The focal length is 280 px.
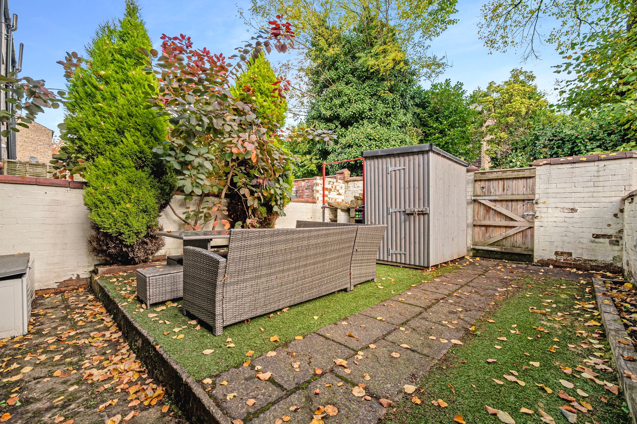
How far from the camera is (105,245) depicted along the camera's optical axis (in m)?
3.82

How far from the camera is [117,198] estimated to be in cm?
365

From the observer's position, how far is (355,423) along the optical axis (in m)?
1.32

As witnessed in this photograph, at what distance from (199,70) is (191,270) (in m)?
2.63

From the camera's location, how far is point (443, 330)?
2.36m

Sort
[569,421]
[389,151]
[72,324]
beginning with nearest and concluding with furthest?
1. [569,421]
2. [72,324]
3. [389,151]

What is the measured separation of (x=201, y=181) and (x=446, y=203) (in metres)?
4.14

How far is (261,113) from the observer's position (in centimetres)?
493

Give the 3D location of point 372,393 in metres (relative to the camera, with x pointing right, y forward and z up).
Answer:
(0.31, 1.55, -1.03)

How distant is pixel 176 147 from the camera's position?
150 inches

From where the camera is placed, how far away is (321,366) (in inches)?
71.0

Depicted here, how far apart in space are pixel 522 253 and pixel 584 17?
6430 millimetres

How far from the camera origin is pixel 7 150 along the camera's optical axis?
8456mm

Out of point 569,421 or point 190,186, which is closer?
point 569,421

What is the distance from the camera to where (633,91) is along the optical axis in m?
4.81

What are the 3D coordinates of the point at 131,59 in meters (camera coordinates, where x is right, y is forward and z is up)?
(-2.59, 3.92, 2.11)

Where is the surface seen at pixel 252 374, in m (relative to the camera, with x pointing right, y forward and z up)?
(-0.41, 1.71, -1.01)

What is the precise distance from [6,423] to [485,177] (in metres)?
7.01

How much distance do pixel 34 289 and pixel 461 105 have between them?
1436cm

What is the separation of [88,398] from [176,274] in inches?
51.4

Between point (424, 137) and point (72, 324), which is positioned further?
point (424, 137)

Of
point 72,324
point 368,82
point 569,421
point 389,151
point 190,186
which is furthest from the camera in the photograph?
point 368,82

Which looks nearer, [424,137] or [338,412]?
[338,412]
